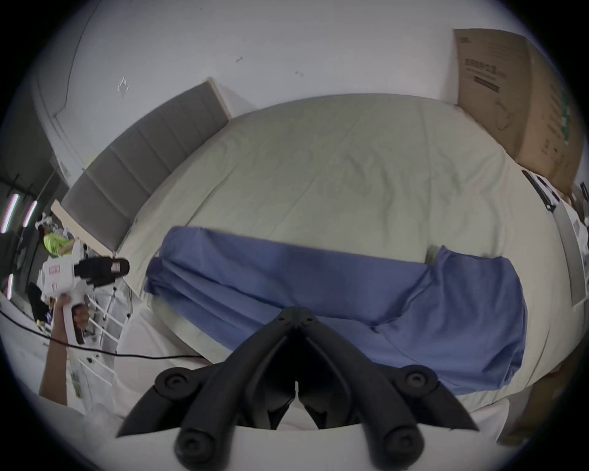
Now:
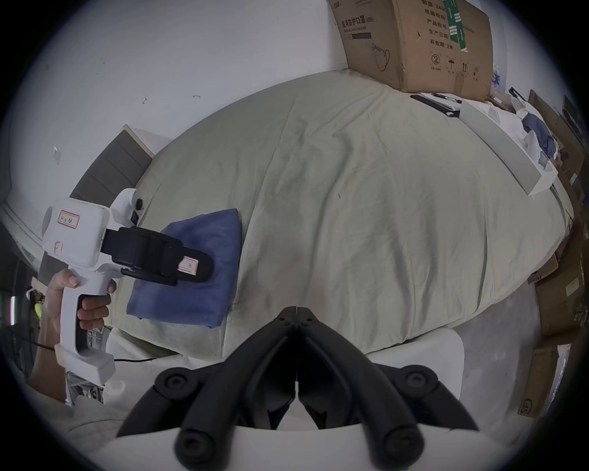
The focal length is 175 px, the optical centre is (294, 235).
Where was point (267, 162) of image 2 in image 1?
[426, 194]
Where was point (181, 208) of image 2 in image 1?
[296, 198]
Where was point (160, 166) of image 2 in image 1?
[245, 131]
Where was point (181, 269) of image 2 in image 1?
moved
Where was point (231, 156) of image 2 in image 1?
[369, 160]
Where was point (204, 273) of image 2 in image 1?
moved
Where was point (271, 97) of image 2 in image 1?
[390, 107]
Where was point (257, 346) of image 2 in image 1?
on the gripper
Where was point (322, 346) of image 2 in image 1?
on the gripper
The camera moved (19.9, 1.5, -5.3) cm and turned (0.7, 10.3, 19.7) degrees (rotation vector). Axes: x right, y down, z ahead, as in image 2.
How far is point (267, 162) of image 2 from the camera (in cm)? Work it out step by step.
In image 1: (426, 194)
Lens distortion: too large to triangulate
Depth by eye: about 32.9 cm
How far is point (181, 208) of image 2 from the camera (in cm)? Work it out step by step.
In image 1: (296, 198)
Lens distortion: too large to triangulate
Depth by eye: about 36.3 cm
